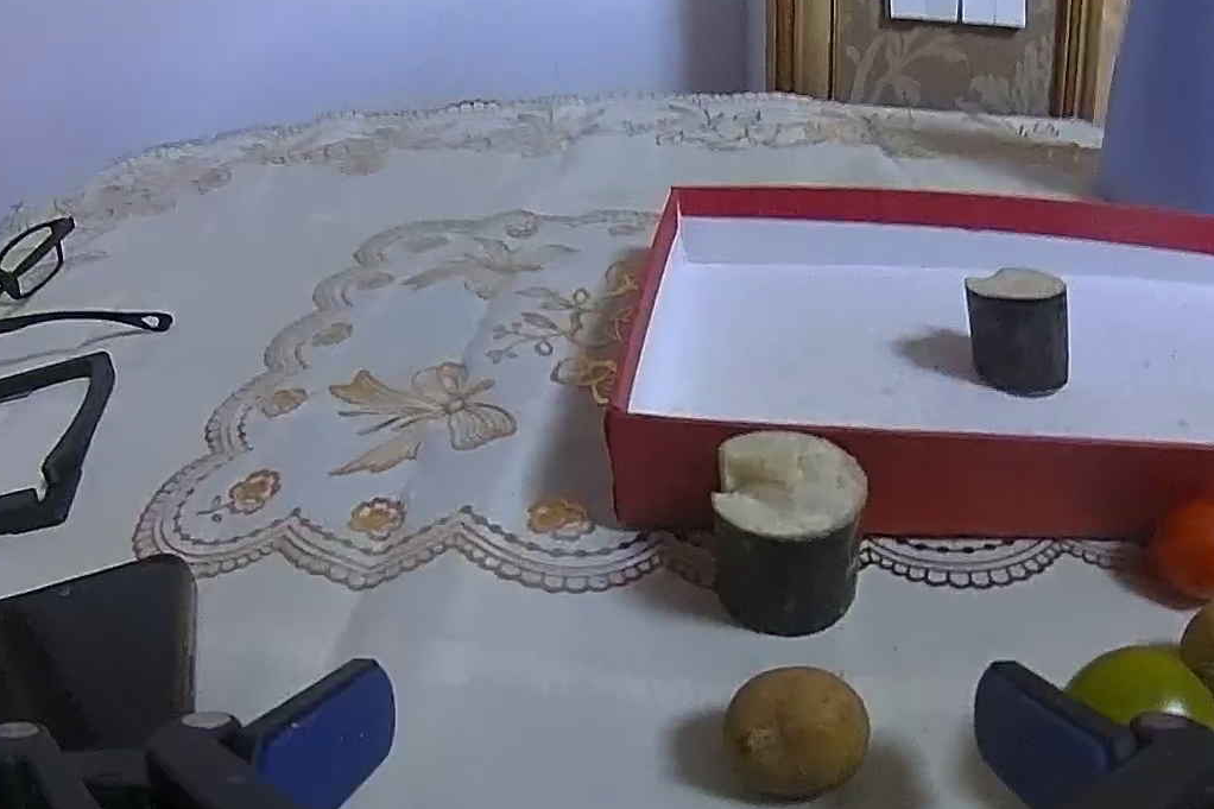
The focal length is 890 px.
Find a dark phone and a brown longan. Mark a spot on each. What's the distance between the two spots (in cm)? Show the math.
Dark phone: pixel (71, 664), depth ≈ 16.9 cm
Brown longan: pixel (795, 732), depth ≈ 14.9 cm
Offset in the image plane ≈ 16.4 cm
Depth offset = 16.9 - 14.9 = 2.0 cm
Straight-line distance = √(offset in the image plane² + depth offset²) = √(16.4² + 2.0²) = 16.5 cm
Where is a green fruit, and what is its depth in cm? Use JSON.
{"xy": [1145, 687], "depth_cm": 13.9}
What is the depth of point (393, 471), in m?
0.249
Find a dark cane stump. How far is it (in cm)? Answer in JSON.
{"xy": [1017, 333], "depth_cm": 26.6}
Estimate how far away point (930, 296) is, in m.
0.339
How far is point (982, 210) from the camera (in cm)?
35.4
